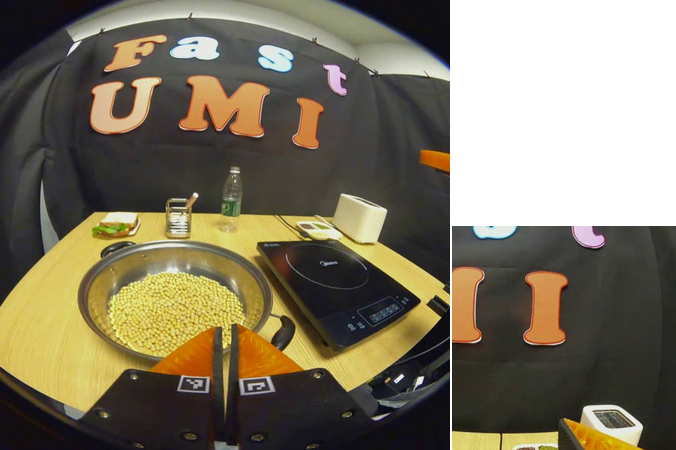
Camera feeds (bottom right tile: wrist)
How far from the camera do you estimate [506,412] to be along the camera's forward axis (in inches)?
33.60

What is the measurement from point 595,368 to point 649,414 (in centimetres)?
42.3

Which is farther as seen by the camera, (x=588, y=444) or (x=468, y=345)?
(x=468, y=345)

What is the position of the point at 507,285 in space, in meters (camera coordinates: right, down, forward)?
(-0.213, -0.233, 0.853)

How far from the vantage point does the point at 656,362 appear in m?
1.03

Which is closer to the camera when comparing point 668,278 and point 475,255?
point 475,255

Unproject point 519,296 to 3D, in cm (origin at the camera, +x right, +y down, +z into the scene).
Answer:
(-16.8, -18.5, 86.8)

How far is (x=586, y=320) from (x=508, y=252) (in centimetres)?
44.9

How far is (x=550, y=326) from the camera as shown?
90.4 centimetres

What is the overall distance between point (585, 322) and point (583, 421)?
451mm

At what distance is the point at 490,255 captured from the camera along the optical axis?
0.83 m

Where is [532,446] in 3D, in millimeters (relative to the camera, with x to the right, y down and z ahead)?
(-78, 393, 652)

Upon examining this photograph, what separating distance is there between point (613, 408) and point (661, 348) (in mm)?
529

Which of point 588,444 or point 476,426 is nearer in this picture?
point 588,444

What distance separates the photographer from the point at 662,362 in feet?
3.37

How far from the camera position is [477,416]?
2.694 feet

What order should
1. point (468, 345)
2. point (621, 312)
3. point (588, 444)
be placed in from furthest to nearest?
point (621, 312)
point (468, 345)
point (588, 444)

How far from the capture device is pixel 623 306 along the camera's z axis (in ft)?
3.26

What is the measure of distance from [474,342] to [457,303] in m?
0.18

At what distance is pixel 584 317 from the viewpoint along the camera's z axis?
3.083 feet

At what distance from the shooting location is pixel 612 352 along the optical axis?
0.97m

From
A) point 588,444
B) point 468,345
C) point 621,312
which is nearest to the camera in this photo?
point 588,444

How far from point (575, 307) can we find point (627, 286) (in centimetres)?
28.4
